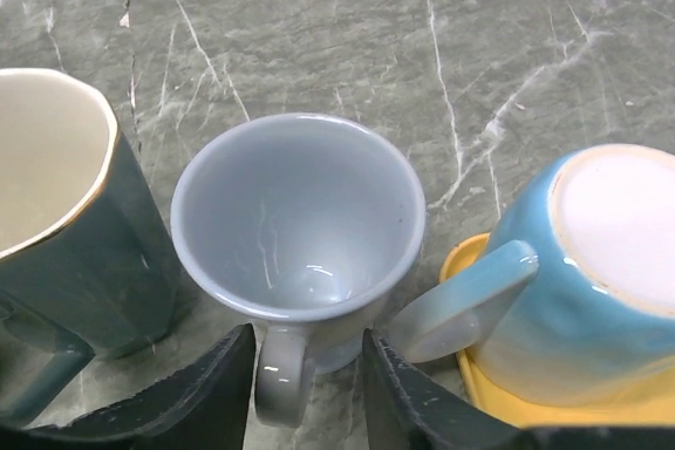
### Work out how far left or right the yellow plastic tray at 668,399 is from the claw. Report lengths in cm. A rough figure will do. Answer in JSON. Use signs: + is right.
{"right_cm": 17}

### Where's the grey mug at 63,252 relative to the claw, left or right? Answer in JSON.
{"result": "left"}

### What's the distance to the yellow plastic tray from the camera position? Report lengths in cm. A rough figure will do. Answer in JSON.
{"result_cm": 22}

